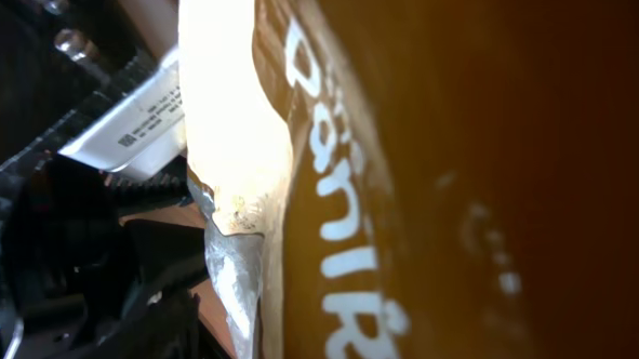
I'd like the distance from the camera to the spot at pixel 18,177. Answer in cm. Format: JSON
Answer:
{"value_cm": 8.8}
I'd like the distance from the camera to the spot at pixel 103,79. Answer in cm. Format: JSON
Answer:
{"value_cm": 7.8}
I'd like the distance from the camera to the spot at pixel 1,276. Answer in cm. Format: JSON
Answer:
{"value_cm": 9.2}
